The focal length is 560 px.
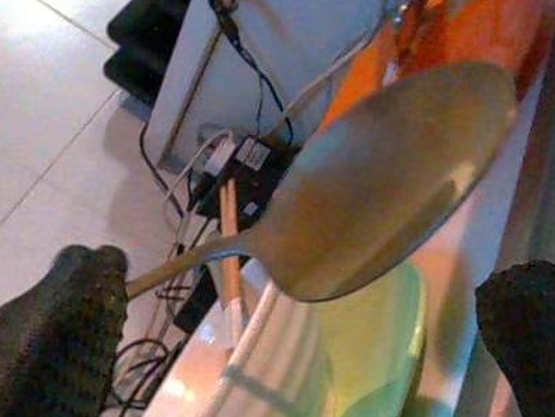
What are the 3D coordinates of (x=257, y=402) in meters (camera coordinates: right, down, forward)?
(-0.008, 0.076, 0.210)

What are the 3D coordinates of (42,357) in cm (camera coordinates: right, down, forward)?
(-2.9, 1.8, 6.6)

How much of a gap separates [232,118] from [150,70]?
145 mm

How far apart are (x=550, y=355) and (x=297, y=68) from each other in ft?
1.872

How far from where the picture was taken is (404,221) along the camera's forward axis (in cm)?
13.3

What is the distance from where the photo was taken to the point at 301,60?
24.03 inches

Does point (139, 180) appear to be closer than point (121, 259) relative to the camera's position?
No

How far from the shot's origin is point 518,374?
0.089 m

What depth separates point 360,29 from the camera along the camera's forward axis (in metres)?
0.544

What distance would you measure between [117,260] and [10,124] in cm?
84.6

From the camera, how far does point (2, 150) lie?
2.696 ft

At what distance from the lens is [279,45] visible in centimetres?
60.7

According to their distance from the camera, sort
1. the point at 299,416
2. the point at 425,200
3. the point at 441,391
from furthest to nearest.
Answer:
the point at 299,416, the point at 441,391, the point at 425,200

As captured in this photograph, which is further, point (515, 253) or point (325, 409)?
point (325, 409)

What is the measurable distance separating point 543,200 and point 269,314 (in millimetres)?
114

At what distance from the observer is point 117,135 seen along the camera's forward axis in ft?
2.900

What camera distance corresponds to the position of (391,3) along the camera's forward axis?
1.650ft

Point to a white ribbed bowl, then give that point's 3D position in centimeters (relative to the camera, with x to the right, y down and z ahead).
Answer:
(246,414), at (-1.2, 8.0, 20.7)
